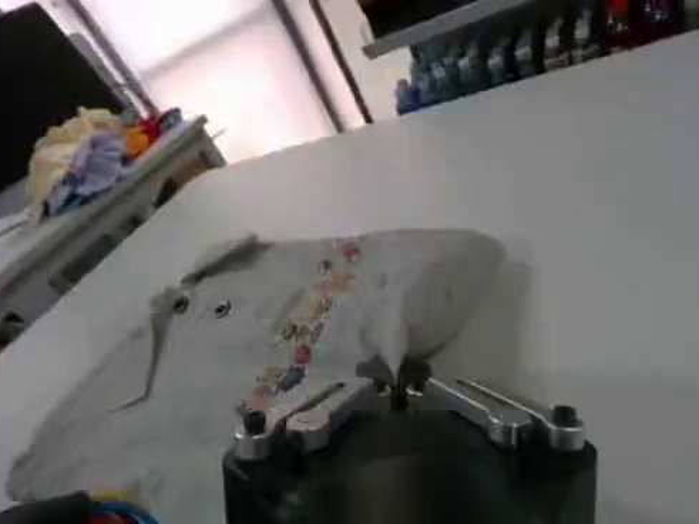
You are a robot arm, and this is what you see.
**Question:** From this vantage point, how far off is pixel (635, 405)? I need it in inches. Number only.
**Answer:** 6.7

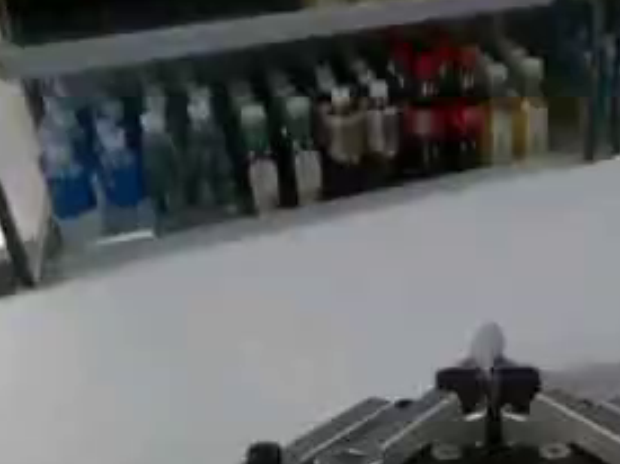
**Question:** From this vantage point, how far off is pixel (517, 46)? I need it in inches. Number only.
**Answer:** 54.1

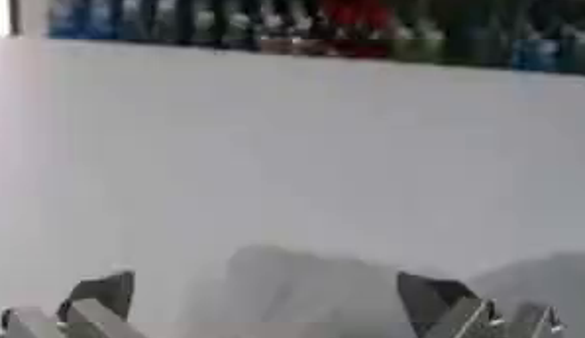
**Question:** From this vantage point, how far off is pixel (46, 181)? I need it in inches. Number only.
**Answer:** 14.2

